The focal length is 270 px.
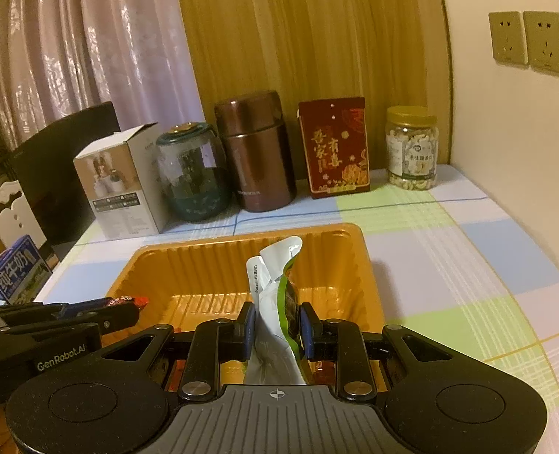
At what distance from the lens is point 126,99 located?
1.211 meters

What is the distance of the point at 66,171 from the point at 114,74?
89.8cm

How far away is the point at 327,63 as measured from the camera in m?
0.433

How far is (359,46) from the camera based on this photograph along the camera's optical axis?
411 mm

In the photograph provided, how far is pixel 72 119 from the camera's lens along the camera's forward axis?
567mm

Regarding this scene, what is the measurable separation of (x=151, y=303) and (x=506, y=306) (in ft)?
1.366

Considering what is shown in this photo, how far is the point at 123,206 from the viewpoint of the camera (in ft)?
1.432

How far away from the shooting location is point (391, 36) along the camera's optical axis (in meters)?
0.395

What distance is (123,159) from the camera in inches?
15.30

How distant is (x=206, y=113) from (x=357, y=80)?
291 mm

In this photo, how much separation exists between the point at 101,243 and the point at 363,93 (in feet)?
1.955

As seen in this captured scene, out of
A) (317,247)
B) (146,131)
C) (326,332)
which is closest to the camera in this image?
(326,332)

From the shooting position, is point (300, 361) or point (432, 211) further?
point (432, 211)

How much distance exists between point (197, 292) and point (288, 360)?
0.247m

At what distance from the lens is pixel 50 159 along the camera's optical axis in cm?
56.7

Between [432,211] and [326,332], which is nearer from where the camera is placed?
[326,332]

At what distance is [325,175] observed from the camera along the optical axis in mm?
452

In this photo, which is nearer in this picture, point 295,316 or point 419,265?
point 295,316

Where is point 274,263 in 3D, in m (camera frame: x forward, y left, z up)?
(0.139, 0.003, -0.019)

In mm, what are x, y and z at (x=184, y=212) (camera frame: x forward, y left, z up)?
(467, 167, 26)

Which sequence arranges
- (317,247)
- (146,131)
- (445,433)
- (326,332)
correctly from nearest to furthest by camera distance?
(445,433) < (326,332) < (317,247) < (146,131)

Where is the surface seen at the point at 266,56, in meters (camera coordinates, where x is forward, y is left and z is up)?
(0.427, 0.022, 0.307)

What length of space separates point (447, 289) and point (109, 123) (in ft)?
3.243
